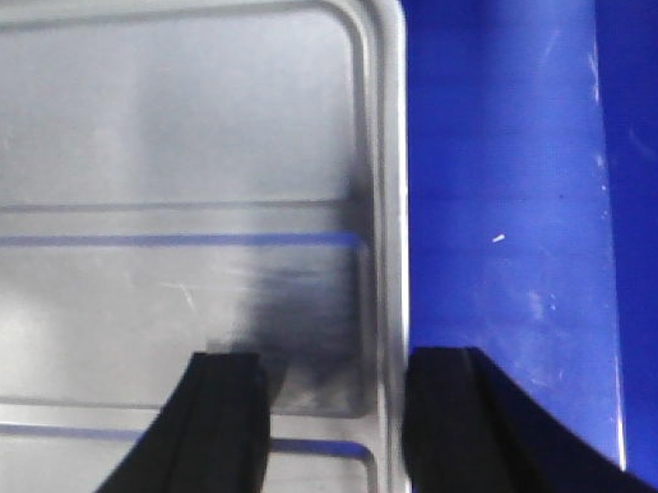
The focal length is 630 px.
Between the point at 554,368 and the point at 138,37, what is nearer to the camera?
the point at 138,37

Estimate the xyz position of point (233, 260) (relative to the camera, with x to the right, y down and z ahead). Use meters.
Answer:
(-0.019, 0.003, 0.126)

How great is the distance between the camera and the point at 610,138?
0.919 feet

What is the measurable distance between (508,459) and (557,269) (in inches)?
8.22

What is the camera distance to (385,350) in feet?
0.39

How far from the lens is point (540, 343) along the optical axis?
0.27 m

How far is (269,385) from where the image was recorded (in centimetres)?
12.6

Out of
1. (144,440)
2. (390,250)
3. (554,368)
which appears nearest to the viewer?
(144,440)

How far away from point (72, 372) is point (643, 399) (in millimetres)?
231

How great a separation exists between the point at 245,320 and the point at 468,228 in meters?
0.17

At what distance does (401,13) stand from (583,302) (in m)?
0.20

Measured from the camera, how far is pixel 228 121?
123 millimetres

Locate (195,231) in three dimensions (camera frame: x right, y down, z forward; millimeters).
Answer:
(-27, -3, 127)

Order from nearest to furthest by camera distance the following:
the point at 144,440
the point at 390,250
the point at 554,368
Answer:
the point at 144,440 < the point at 390,250 < the point at 554,368

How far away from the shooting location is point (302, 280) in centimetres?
12.4

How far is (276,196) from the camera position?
0.12 m

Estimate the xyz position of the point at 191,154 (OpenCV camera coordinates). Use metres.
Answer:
(-0.027, -0.018, 0.125)

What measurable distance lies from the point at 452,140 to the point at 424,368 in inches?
7.66

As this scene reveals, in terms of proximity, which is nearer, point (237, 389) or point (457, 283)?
point (237, 389)

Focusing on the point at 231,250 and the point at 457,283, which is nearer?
the point at 231,250

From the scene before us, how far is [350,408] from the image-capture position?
0.12 metres

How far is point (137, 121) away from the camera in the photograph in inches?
4.94

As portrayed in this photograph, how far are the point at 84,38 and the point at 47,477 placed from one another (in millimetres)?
92
